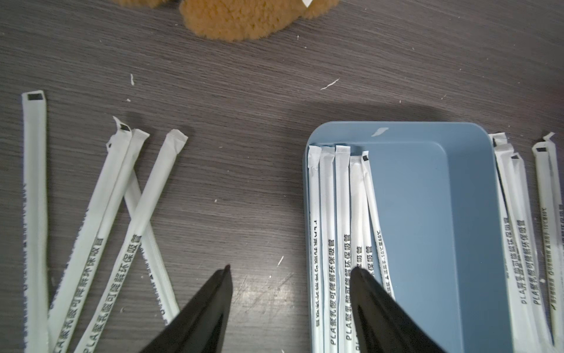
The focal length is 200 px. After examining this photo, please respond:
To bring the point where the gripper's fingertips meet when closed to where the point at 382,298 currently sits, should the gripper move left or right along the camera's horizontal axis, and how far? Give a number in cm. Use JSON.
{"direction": "right", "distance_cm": 3.2}

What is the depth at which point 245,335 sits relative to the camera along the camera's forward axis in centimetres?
17.8

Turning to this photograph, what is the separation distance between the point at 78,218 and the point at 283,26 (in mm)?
233

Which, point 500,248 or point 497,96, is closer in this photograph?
point 500,248

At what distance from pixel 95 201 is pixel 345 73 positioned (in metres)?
0.26

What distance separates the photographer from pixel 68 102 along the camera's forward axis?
0.17m

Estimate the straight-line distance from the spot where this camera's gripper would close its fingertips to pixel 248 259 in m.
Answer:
0.10

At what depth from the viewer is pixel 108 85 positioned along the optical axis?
0.17m

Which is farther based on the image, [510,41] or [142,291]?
[510,41]

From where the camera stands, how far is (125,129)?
165mm

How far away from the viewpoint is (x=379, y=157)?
0.21 metres

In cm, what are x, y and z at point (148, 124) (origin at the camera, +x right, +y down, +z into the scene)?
(-12.3, -3.9, 17.6)

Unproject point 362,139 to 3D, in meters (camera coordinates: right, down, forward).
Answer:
(0.078, -0.030, 0.199)

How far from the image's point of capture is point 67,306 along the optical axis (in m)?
0.15

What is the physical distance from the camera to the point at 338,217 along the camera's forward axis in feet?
0.63

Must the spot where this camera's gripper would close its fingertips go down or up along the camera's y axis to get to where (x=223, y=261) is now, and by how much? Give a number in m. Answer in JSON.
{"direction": "down", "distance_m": 0.027}

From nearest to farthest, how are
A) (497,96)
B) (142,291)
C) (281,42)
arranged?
(142,291), (281,42), (497,96)

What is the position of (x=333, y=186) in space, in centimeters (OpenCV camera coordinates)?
(4.8, 1.4, 19.4)

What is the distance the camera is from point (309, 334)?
0.18 metres

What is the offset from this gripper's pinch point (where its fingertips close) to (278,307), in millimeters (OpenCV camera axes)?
(-7, 69, 89)

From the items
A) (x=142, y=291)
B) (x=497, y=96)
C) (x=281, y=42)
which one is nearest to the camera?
(x=142, y=291)

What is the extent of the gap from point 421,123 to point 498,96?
0.542 feet

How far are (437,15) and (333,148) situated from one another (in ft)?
0.69

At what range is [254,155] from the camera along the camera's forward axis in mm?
190

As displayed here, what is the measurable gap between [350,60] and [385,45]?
0.158ft

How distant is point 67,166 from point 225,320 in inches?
7.31

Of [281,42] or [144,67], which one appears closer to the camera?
[144,67]
